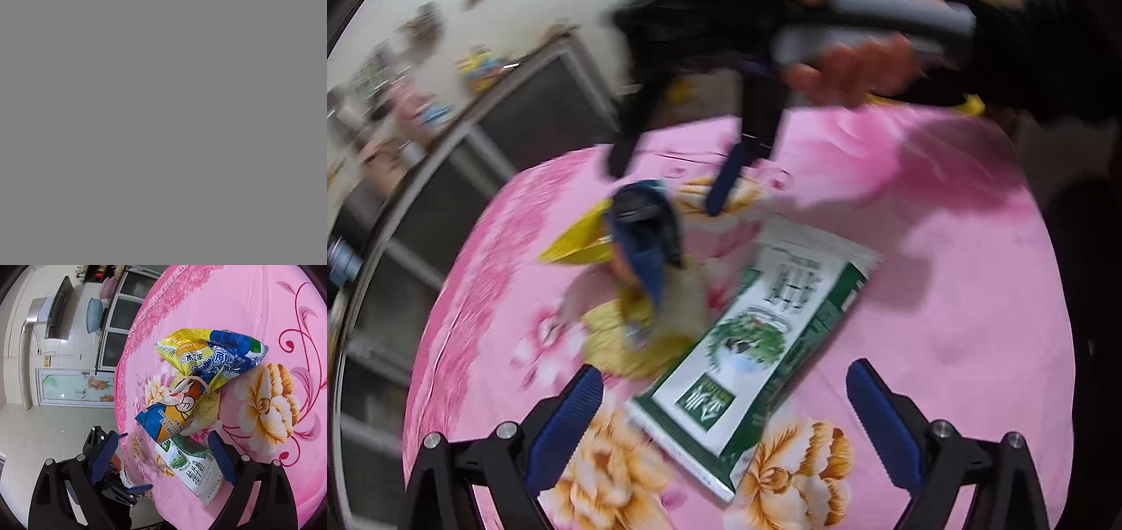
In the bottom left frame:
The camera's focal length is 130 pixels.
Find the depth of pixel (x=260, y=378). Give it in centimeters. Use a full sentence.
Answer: Pixel (x=260, y=378) has a depth from the camera of 10.3 centimeters.
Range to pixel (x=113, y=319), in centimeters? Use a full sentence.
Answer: Pixel (x=113, y=319) is at a depth of 117.3 centimeters.
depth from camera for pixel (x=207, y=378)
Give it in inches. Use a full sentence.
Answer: Along the camera's viewing axis, pixel (x=207, y=378) is 5.3 inches out.
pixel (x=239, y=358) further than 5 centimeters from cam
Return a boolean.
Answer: true
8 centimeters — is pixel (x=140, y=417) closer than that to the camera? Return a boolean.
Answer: false
